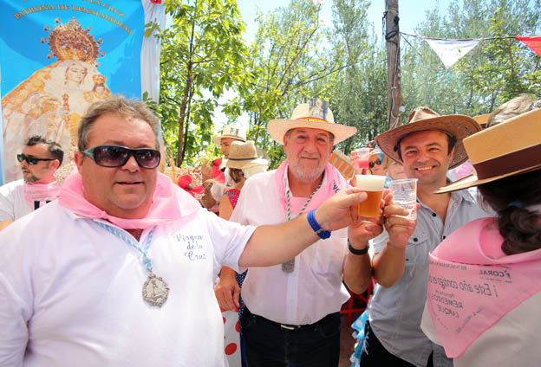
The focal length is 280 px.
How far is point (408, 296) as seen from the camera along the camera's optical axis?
6.73 ft

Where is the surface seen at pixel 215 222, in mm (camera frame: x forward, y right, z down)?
(1808, -349, 250)

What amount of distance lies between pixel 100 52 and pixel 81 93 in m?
0.76

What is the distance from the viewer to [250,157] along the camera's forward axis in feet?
15.5

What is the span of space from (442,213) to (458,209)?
0.11 metres

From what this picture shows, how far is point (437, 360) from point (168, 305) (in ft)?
5.75

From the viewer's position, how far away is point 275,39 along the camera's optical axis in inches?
464

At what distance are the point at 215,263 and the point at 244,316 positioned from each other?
3.01 ft

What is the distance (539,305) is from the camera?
94 cm

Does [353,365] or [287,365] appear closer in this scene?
[287,365]

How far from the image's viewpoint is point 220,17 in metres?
5.11

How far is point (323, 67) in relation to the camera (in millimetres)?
14586

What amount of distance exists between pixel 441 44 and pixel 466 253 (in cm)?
693

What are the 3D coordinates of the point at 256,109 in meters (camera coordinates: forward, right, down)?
(7.02, -0.35, -1.83)

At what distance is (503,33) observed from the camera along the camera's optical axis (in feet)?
34.1

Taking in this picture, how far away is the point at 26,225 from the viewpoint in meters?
1.27

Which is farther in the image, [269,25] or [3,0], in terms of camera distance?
[269,25]

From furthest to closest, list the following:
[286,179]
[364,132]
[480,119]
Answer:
1. [364,132]
2. [480,119]
3. [286,179]

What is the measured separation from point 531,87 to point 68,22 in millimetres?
11479

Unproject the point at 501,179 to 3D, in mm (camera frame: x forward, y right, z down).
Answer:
(1191, 966, -16)

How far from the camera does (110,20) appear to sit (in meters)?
4.80

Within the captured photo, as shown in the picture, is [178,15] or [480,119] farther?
[178,15]

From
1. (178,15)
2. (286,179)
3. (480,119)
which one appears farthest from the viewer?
(178,15)
